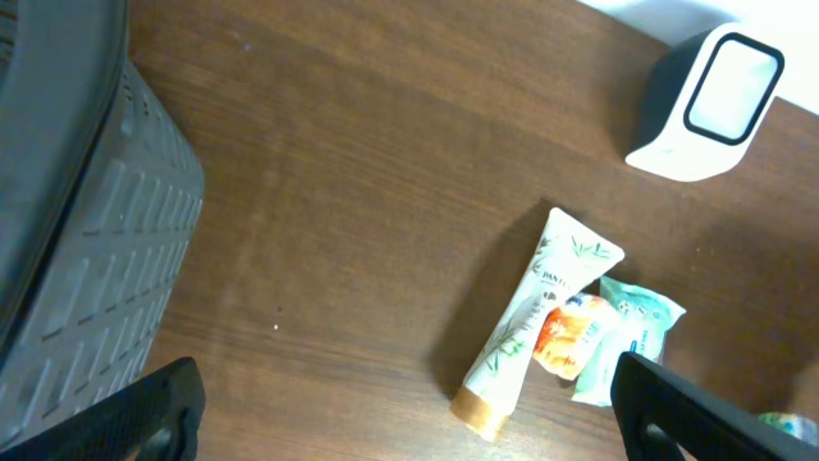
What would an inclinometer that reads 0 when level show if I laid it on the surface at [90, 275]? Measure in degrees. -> 84°.
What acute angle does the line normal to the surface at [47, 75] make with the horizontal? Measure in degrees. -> 84°.
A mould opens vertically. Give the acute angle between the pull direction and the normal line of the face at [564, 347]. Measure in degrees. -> 33°.
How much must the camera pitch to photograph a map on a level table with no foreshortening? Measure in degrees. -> 11°.
